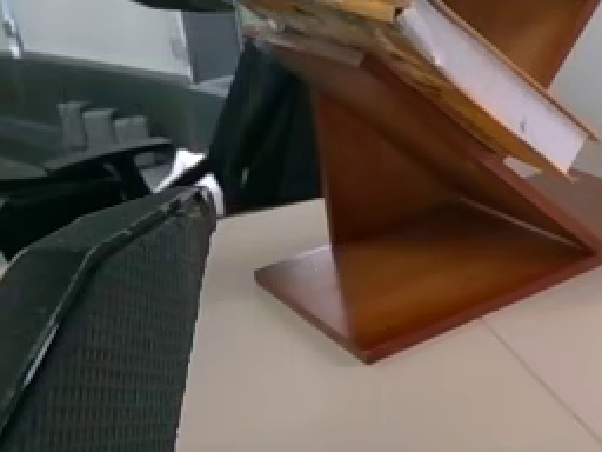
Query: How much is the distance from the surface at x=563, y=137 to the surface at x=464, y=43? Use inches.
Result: 3.3 in.
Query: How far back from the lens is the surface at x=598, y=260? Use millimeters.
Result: 590 mm.
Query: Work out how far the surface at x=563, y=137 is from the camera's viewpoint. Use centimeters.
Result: 48.1 cm.
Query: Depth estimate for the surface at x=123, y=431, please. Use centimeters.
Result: 8.1 cm.
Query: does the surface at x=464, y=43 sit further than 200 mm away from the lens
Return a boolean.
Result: True
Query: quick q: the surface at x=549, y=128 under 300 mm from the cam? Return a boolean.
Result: False
